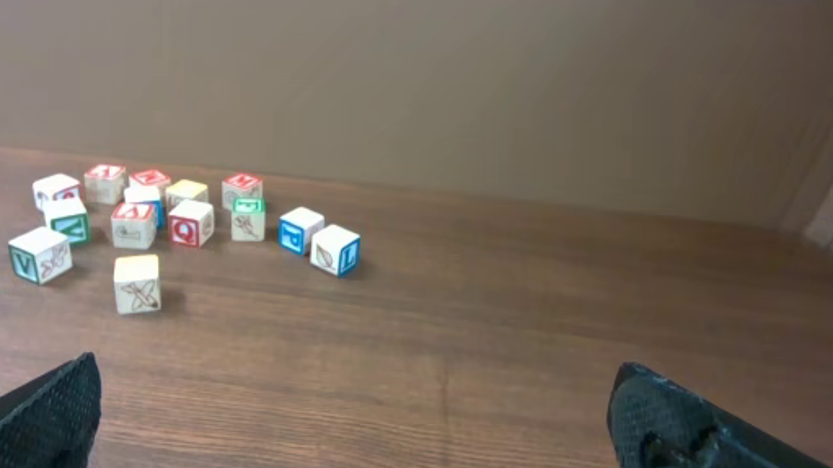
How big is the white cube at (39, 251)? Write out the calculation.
Physical size ≈ 3.9 cm
Endpoints: (30, 232), (51, 278)
Size in pixels = √((51 - 30)² + (278 - 232)²) = 51 px
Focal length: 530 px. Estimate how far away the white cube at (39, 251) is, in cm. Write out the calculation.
Distance from the camera = focal length × physical size / size in pixels = 530 × 3.9 / 51 = 40.5 cm
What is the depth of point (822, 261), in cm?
58.1
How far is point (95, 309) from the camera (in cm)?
38.3
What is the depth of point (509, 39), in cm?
56.7
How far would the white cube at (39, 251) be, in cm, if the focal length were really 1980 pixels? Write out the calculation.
Distance from the camera = focal length × physical size / size in pixels = 1980 × 3.9 / 51 = 151.4 cm
